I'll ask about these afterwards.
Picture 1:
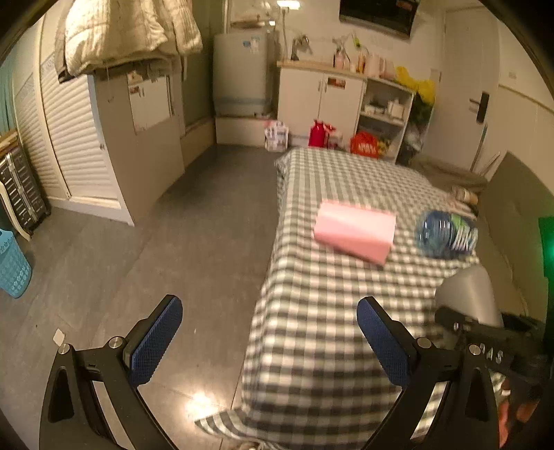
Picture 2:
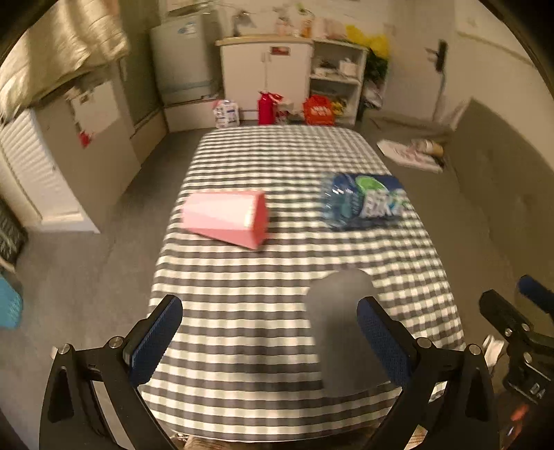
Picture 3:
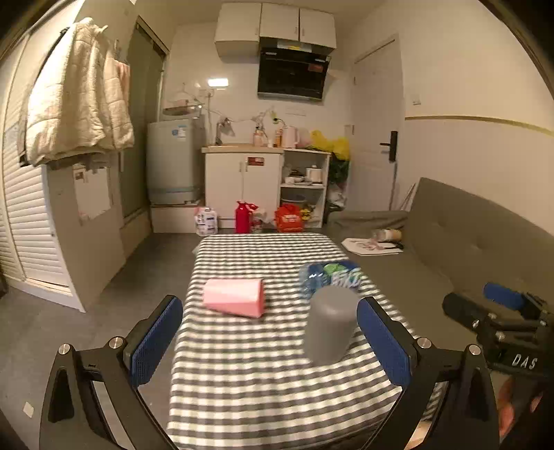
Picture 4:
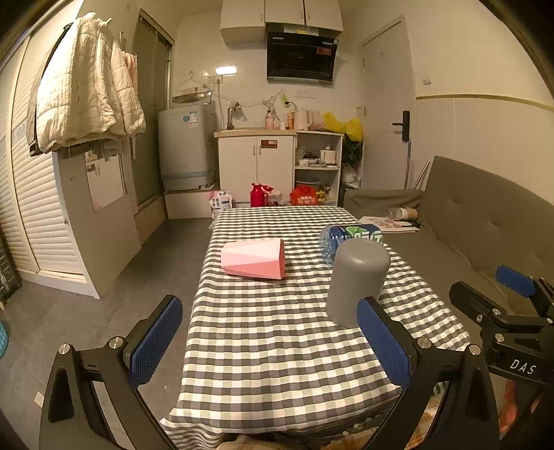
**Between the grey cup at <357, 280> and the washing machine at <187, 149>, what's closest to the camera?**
grey cup

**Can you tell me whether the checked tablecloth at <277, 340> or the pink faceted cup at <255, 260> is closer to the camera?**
checked tablecloth

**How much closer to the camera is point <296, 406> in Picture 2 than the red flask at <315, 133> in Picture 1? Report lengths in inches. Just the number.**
49.3

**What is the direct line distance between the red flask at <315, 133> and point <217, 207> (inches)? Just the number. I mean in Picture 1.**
35.2

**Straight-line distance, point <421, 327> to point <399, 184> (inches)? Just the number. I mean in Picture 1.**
13.7

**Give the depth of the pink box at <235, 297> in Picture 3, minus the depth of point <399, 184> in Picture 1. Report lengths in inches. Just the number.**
-3.8

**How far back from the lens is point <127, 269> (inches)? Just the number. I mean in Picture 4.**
47.1

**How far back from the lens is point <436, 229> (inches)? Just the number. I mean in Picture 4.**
36.3

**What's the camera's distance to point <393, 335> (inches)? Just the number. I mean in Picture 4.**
2.7

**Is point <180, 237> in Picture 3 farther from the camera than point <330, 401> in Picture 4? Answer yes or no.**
Yes

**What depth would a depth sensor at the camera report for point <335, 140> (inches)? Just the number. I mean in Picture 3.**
80.9

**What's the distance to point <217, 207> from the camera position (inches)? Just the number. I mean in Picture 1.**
45.5

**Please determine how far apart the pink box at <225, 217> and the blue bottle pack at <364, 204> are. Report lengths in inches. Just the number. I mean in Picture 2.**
6.5

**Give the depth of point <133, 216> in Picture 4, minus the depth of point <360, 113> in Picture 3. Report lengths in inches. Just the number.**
-17.9

